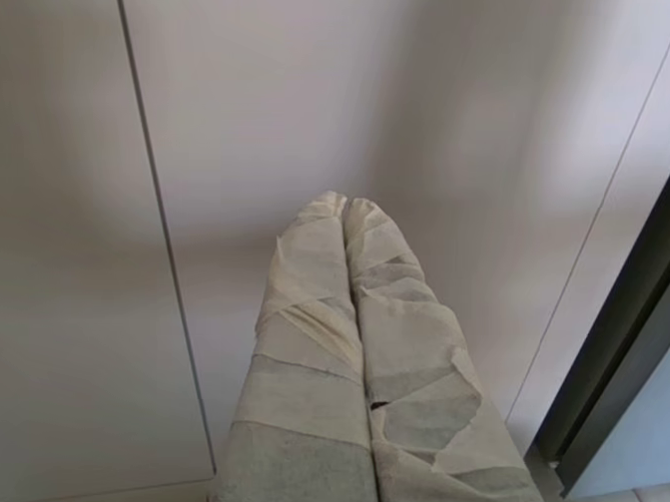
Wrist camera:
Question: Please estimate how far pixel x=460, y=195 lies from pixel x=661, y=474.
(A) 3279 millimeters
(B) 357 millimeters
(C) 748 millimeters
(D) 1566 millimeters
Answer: (C) 748 millimeters

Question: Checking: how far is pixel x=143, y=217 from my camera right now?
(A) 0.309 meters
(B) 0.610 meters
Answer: (B) 0.610 meters

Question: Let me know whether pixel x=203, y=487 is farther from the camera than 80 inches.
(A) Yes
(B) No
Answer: (B) No

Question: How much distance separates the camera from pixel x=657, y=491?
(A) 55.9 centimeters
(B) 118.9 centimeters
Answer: (B) 118.9 centimeters

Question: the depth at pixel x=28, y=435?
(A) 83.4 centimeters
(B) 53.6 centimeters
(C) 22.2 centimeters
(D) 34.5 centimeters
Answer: (A) 83.4 centimeters

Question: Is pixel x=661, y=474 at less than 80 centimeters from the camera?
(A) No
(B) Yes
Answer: (A) No

